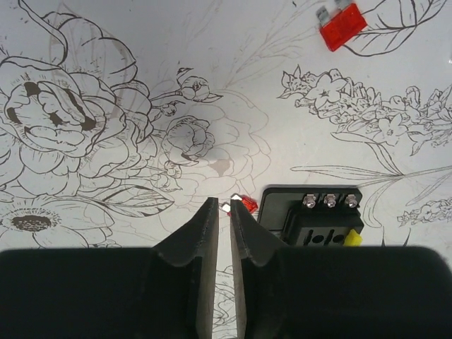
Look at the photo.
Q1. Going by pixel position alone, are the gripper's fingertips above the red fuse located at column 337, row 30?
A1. No.

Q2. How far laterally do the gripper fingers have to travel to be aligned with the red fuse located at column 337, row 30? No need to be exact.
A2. The lateral offset of the red fuse located at column 337, row 30 from the gripper fingertips is 6 cm to the right.

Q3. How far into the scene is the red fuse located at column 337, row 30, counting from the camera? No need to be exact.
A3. The distance between the lens and the red fuse located at column 337, row 30 is 13 cm.

